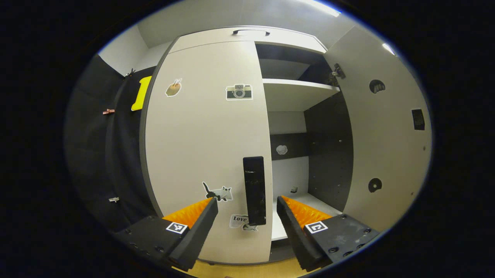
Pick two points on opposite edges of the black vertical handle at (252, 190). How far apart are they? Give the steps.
Real span ≈ 2.9 cm
Endpoints: (245, 191), (265, 190)
Span in pixels = √((265 - 245)² + (191 - 190)²) = 20 px
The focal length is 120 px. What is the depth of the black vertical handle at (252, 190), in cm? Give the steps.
Depth = focal length · real span / span in pixels = 120 · 2.9 / 20 = 17.4 cm
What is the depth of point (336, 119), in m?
0.31
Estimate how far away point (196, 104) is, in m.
0.21
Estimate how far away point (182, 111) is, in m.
0.21
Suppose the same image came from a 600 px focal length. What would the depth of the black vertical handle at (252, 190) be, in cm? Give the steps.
Depth = focal length · real span / span in pixels = 600 · 2.9 / 20 = 87.0 cm
